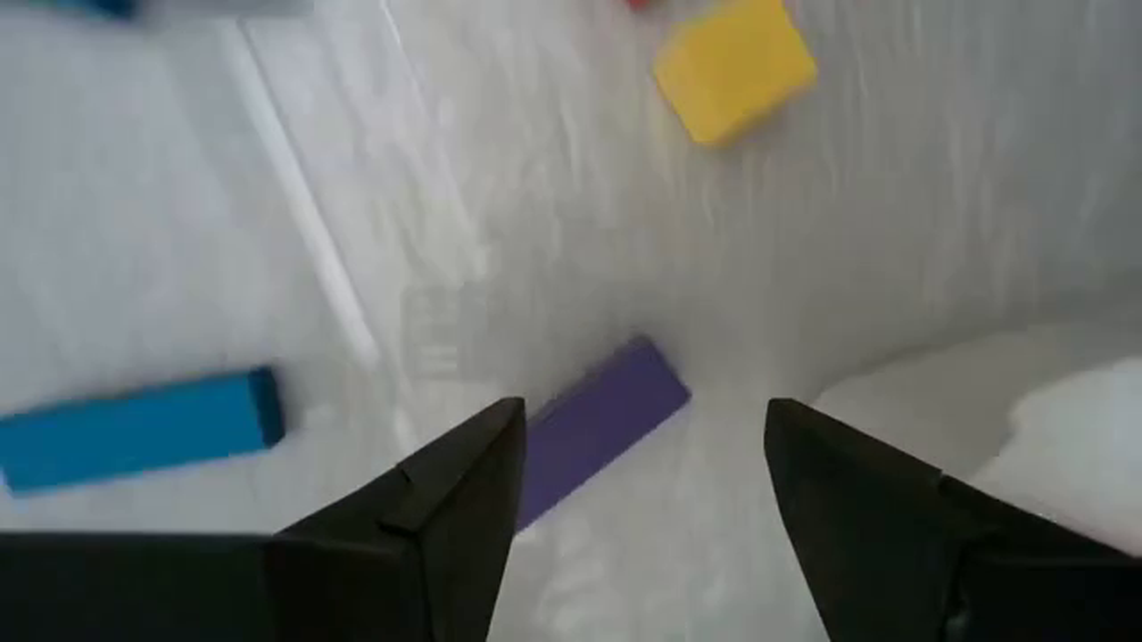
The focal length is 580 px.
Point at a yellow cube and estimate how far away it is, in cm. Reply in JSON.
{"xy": [732, 66], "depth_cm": 14.8}
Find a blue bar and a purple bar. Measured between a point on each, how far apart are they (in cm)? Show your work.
Blue bar: at (132, 428), depth ≈ 16.9 cm
Purple bar: at (543, 453), depth ≈ 17.7 cm
Gap across the image ≈ 12.2 cm
Depth gap = 17.7 − 16.9 = 0.8 cm
Distance = √(gap across the image² + depth gap²) = √(12.2² + 0.8²) = 12.2 cm
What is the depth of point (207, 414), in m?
0.17
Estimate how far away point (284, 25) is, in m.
0.17
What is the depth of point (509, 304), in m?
0.19
